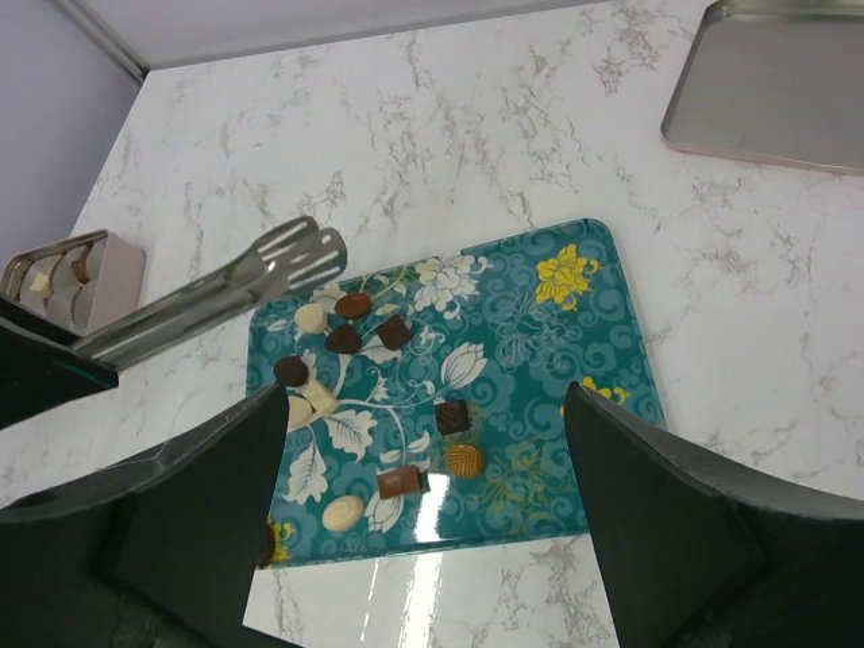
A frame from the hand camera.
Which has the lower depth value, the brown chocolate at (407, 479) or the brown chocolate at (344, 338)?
The brown chocolate at (407, 479).
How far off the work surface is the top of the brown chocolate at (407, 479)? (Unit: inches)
0.8 inches.
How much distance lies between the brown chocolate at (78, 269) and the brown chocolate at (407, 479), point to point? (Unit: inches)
20.8 inches.
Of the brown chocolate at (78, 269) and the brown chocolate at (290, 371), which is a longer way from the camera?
The brown chocolate at (78, 269).
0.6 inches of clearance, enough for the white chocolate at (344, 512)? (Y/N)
N.
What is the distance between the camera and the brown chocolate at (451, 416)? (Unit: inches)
17.6 inches.
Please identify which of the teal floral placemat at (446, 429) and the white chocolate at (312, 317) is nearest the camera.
The teal floral placemat.
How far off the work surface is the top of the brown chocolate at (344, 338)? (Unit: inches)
1.1 inches.
